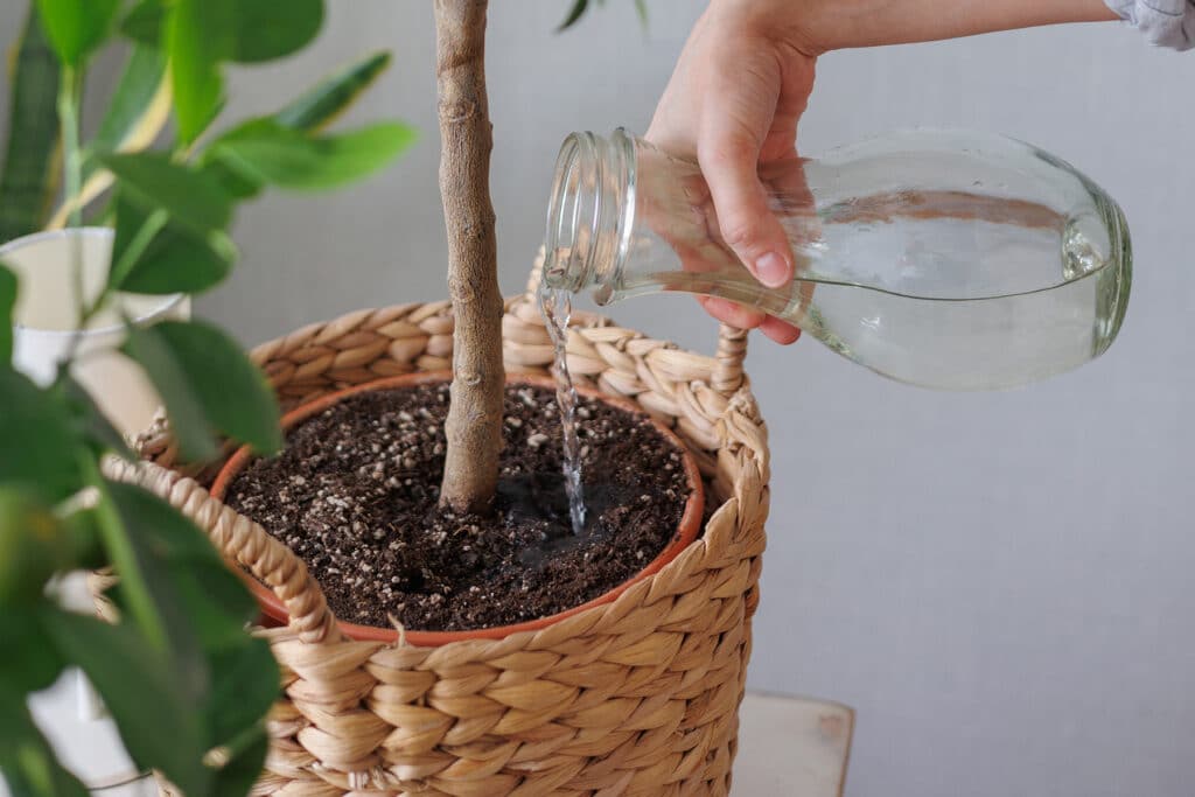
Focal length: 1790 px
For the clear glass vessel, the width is 0.089 metres.
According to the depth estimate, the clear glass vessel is 0.700 metres from the camera.
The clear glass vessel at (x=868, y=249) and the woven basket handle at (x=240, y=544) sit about 0.271 metres from each other.
